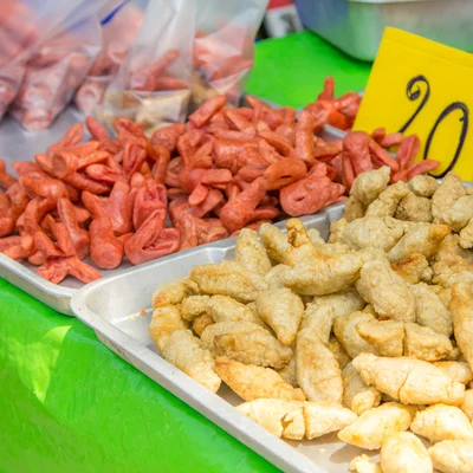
The camera is separated from the yellow price sign by 103 cm.
Lengthwise, the golden fried food piece at (297, 418) comes in at around 6 cm.
Along its longest axis, the red processed meat piece at (310, 195) measures 5 cm.
The red processed meat piece at (310, 195) appears at a camera distance of 95 cm.
Measured from the camera, the golden fried food piece at (297, 418) is 72 cm away.
